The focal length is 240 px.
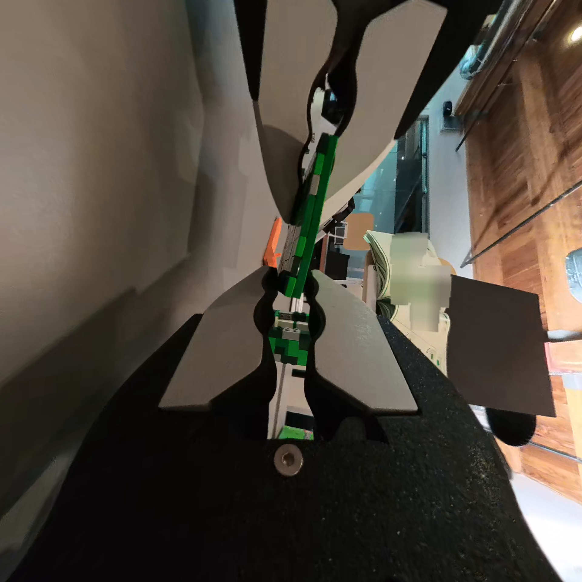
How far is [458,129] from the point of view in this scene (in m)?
4.67

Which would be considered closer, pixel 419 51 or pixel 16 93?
pixel 16 93

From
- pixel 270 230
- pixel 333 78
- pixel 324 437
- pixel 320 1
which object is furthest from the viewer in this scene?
pixel 270 230

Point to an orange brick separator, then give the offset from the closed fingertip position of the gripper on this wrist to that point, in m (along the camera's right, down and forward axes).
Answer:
[273,242], offset (-0.019, -0.043, 0.124)

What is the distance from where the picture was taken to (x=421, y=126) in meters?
4.99

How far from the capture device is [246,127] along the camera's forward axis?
0.17 meters

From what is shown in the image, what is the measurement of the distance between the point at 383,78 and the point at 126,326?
0.445ft

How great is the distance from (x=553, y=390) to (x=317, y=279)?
13.566 ft

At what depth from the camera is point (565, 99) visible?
3.06 m

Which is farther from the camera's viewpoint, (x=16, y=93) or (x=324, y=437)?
(x=324, y=437)

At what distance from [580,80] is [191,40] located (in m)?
5.06

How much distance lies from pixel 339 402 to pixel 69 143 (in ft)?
0.32

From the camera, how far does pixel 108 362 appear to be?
82 mm

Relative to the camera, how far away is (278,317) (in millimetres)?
275

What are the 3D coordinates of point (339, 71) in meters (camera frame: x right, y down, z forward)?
(0.022, -0.100, 0.112)

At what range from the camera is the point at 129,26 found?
7.5cm

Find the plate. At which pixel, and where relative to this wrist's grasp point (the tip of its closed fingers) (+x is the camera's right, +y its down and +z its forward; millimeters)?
[315, 204], offset (10, -25, -46)

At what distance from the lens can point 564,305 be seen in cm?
245.5

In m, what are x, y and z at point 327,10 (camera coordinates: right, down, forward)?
(0.013, -0.100, 0.087)
